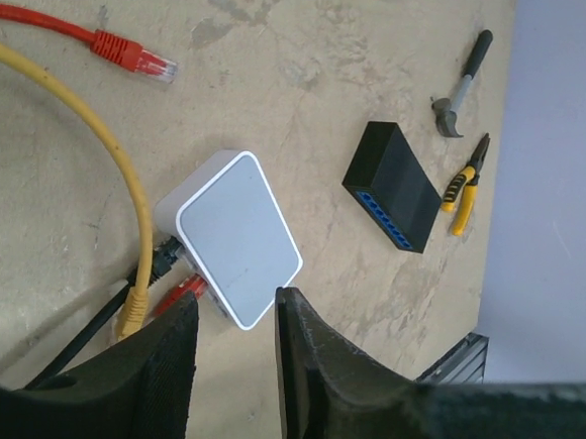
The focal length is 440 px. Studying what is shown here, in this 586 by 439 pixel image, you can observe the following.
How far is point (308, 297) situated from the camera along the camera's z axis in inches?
14.47

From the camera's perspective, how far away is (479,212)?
26.32 inches

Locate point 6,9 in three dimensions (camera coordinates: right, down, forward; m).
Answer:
(-0.118, -0.086, 0.170)

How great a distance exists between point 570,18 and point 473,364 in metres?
0.546

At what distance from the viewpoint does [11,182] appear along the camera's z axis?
185 millimetres

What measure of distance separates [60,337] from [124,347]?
151 millimetres

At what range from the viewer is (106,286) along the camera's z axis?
0.743 ft

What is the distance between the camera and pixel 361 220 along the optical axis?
41.3 cm

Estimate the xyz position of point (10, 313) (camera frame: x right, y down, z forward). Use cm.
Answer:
(-13.1, 4.4, 19.2)

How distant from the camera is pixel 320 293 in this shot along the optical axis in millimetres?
380

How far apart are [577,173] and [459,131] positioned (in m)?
0.227

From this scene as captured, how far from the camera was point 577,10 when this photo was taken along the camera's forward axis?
0.627 m

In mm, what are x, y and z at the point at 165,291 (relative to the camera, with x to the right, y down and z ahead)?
(-77, 43, 257)

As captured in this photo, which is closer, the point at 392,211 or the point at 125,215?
the point at 125,215

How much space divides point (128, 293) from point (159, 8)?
0.152 metres

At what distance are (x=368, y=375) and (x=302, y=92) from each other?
0.274 m

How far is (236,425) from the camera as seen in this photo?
325 mm

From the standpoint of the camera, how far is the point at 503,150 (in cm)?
70.8

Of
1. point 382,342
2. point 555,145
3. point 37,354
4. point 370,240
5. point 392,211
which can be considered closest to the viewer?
point 37,354

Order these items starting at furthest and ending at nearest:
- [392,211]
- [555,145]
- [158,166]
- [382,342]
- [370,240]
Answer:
1. [555,145]
2. [382,342]
3. [370,240]
4. [392,211]
5. [158,166]

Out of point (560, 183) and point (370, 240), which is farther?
point (560, 183)

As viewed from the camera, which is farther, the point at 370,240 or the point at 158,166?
the point at 370,240

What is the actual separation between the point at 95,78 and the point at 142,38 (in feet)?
0.114
